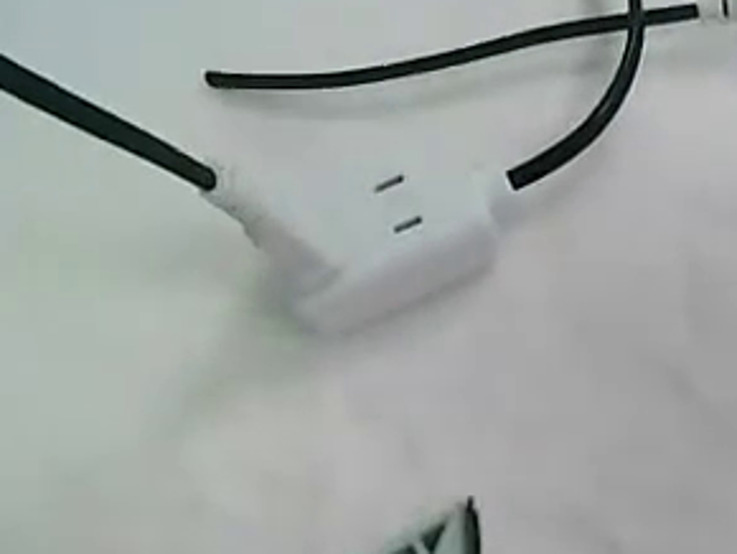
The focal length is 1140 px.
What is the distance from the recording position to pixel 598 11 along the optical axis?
0.298 meters

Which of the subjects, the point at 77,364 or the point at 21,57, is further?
the point at 21,57

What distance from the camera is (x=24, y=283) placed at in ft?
1.003

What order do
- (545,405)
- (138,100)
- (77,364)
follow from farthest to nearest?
(138,100), (77,364), (545,405)

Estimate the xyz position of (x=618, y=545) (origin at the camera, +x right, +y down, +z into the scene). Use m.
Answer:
(0.053, 0.057, 0.239)

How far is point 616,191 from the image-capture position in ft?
0.902

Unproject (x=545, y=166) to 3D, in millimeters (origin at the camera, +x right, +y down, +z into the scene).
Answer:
(42, -27, 276)

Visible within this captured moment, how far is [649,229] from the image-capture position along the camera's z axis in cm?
26.8

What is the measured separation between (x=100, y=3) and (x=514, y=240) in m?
0.142

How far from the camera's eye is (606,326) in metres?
0.261

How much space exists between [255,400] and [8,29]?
0.139 m

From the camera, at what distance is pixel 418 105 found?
30.0 cm

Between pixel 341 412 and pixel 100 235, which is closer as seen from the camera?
pixel 341 412

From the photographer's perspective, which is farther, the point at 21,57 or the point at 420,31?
the point at 21,57

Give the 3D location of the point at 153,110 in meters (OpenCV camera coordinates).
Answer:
(-0.056, -0.044, 0.320)

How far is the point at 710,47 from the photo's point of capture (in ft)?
0.937

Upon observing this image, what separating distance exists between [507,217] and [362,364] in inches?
1.98

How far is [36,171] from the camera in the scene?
320 millimetres

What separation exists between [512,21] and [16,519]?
6.78 inches

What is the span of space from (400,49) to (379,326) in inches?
3.11

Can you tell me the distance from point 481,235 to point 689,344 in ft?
0.181

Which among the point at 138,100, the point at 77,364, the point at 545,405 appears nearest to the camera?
the point at 545,405

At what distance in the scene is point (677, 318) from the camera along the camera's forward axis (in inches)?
10.12
